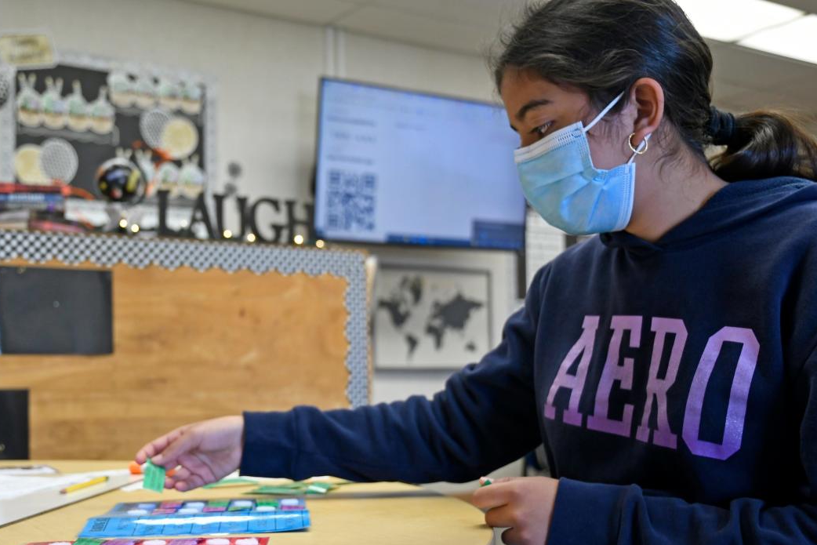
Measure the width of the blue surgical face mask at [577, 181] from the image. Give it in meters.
0.151 meters
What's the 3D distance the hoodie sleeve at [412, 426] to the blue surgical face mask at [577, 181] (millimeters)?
313 millimeters
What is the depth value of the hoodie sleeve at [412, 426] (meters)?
1.413 meters
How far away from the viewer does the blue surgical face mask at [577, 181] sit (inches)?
52.5 inches
